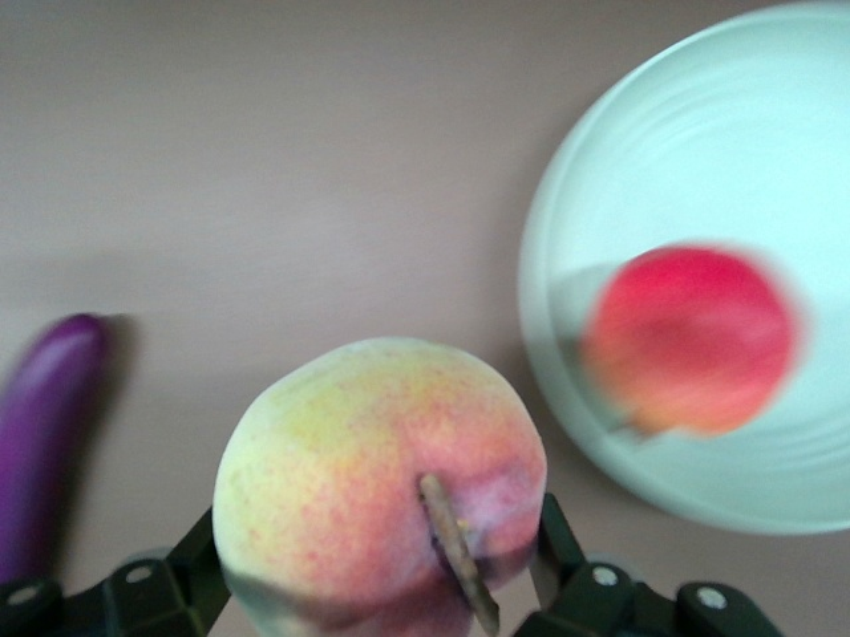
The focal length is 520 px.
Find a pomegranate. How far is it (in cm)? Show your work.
Location: (691, 339)
Edge pixels: (620, 272), (760, 411)
Size in pixels = √((760 − 620)² + (411 − 272)²) = 197 px
Real size ≈ 7.4 cm
Distance from the camera = focal length × real size / size in pixels = 520 × 7.4 / 197 = 19.5 cm
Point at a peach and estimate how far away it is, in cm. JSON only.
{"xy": [385, 478], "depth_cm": 10.2}
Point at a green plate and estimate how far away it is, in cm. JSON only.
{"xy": [744, 147], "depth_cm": 24.3}
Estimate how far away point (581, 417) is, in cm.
24.5
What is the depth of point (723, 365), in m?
0.187
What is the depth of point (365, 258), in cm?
27.2
